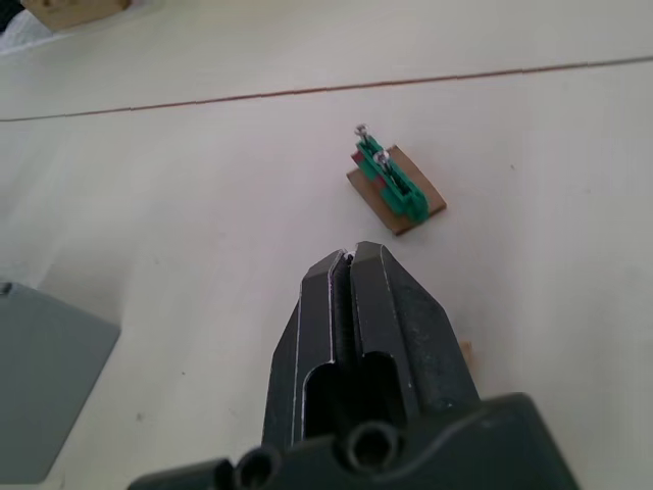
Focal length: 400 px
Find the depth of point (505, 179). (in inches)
6.4
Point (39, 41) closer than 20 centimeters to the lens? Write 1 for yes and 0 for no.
0
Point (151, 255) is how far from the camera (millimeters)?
188
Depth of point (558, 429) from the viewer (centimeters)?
11.3
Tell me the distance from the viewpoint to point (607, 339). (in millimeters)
121
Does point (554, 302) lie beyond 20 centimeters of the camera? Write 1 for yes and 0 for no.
0
